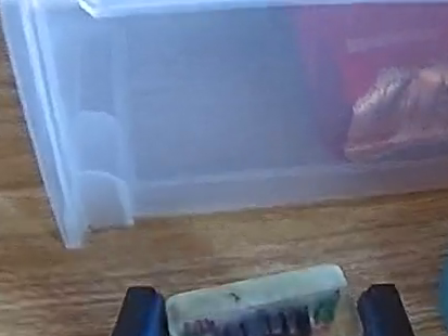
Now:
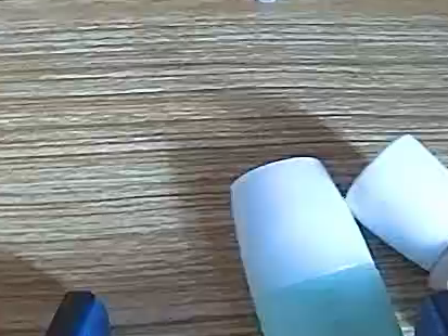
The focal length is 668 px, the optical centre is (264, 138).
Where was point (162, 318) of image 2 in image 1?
out of view
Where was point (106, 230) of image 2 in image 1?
out of view
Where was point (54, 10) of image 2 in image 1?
out of view
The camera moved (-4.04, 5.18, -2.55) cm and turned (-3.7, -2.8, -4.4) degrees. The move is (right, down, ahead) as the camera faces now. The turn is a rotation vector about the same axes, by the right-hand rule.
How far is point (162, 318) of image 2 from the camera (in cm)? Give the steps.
Match in image 1: out of view, so can't triangulate
Depth ≈ 12.9 cm
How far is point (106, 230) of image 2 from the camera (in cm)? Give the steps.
Match in image 1: out of view, so can't triangulate
Depth ≈ 13.9 cm
